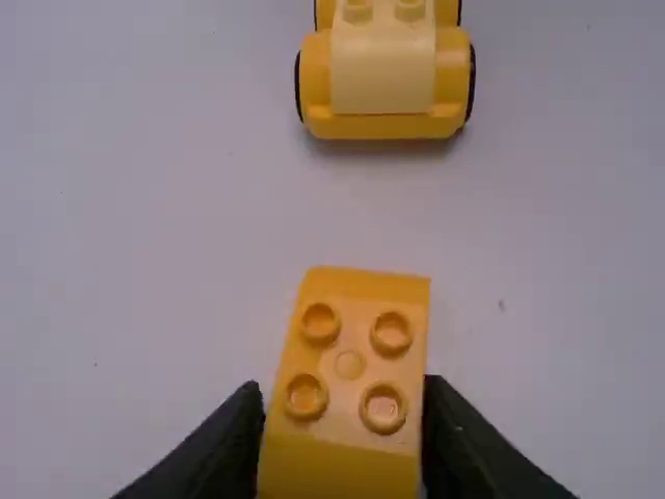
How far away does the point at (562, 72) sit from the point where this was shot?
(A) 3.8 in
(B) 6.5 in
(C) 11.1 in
B
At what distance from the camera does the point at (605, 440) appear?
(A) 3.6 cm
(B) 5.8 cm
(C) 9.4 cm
C
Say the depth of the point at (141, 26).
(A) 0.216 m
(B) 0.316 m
A
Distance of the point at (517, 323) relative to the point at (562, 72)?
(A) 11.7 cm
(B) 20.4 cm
A
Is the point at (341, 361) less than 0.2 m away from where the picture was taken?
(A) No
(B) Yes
B
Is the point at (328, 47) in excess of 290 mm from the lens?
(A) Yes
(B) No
B
